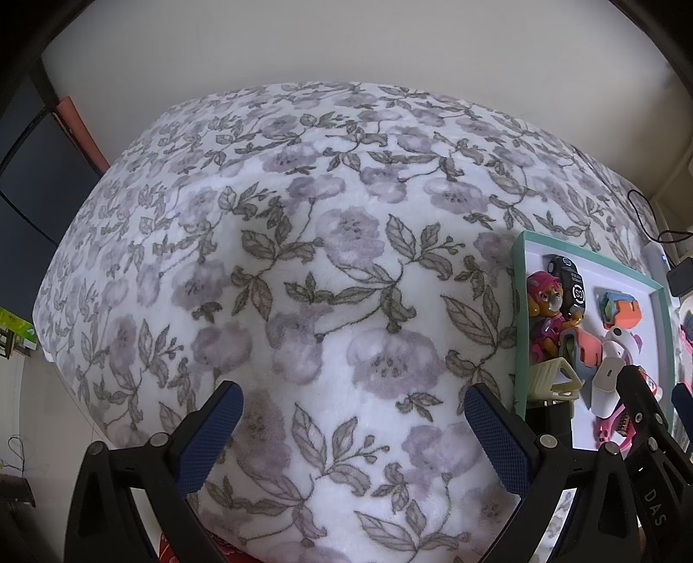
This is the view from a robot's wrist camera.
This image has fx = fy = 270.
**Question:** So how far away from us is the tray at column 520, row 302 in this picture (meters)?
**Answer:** I'd estimate 0.199m.

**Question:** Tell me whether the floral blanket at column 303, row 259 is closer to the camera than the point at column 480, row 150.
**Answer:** Yep

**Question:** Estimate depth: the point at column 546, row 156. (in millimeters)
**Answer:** Around 293mm.

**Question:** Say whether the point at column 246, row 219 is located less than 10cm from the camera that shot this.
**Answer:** Nope

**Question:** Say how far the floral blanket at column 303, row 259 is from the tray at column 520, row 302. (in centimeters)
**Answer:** 20.1cm or so.

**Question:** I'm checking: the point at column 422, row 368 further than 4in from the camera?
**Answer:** Yep

